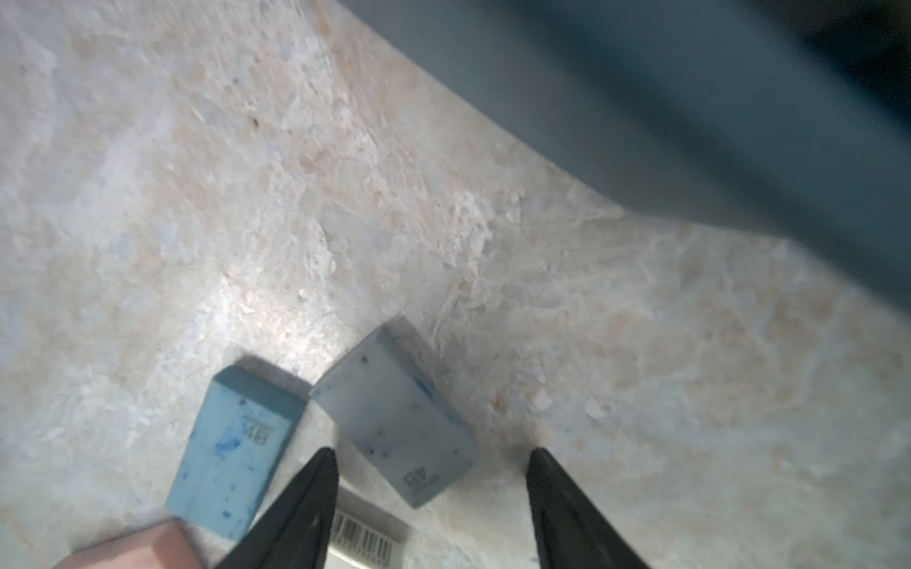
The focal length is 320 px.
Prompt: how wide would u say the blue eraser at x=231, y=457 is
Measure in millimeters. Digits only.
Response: 25

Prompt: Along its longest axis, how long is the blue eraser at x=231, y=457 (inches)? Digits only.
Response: 2

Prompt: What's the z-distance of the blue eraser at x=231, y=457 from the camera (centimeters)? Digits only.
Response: 9

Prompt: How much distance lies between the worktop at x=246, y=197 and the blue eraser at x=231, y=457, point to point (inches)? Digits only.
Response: 3

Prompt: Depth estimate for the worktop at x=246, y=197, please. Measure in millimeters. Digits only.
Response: 85

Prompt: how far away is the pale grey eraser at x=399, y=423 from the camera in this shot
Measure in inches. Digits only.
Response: 3

